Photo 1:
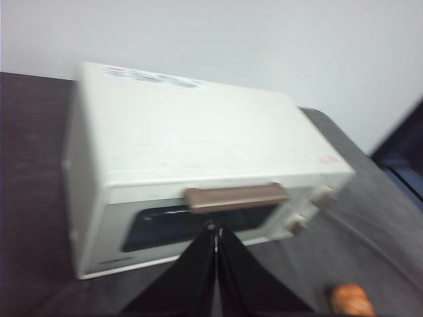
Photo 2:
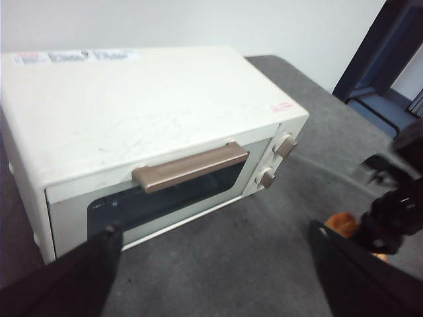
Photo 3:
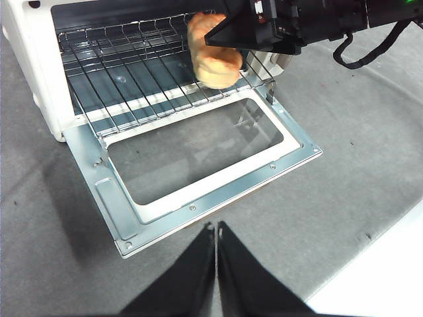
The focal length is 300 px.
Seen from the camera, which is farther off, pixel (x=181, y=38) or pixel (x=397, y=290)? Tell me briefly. Probably pixel (x=181, y=38).
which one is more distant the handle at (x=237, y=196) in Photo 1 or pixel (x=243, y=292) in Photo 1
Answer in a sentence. The handle at (x=237, y=196) in Photo 1, it's more distant.
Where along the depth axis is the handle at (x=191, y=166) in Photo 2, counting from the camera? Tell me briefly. 12.2 inches or so.
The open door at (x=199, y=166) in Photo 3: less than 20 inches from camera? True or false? true
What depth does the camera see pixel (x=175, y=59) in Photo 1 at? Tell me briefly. About 29.8 inches.
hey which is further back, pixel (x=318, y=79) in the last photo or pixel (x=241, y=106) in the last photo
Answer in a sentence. My answer is pixel (x=318, y=79) in the last photo.
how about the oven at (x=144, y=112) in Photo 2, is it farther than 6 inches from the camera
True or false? true
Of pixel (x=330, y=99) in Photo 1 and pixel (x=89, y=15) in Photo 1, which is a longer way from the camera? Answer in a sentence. Pixel (x=330, y=99) in Photo 1, it's more distant.
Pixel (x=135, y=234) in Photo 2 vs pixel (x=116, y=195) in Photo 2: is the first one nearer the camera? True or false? false
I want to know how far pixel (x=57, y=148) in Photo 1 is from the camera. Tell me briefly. Around 21.0 inches.
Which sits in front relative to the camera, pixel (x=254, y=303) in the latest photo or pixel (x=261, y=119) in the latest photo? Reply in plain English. Pixel (x=254, y=303) in the latest photo, by the look of it.
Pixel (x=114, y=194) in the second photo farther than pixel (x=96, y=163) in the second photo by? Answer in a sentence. That's about 1.6 inches.
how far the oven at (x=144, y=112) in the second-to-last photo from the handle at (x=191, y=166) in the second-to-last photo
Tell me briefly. Best guess: 3.2 inches.
